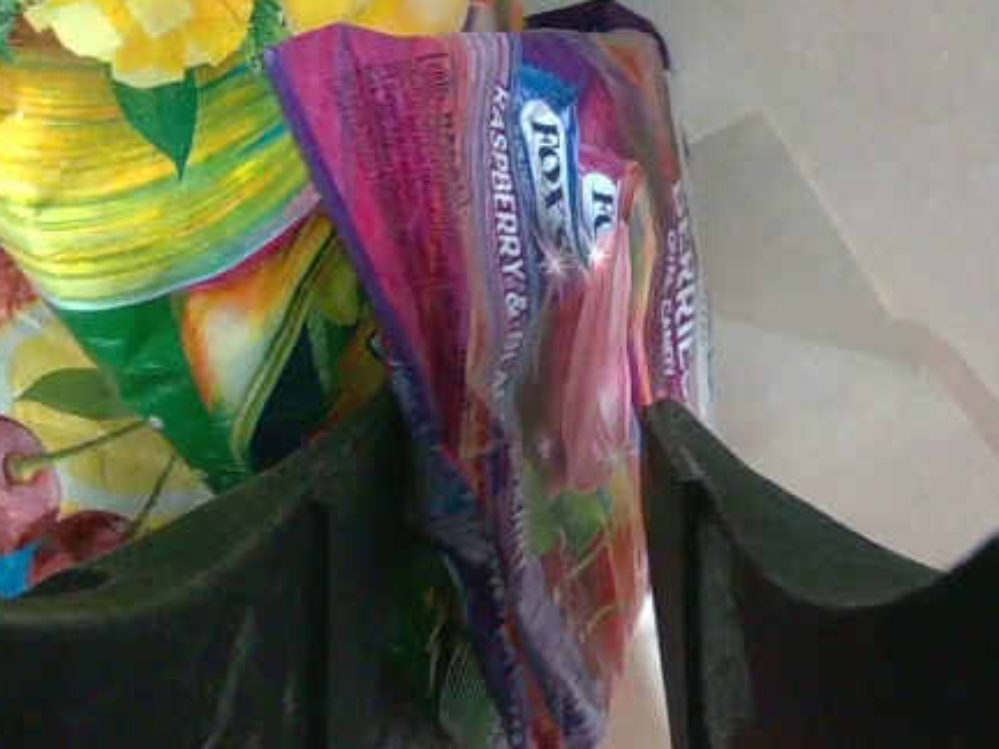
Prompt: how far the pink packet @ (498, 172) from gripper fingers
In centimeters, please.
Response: roughly 4.3 centimeters

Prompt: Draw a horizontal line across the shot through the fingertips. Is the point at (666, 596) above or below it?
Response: below

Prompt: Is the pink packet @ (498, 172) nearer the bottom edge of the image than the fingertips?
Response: no

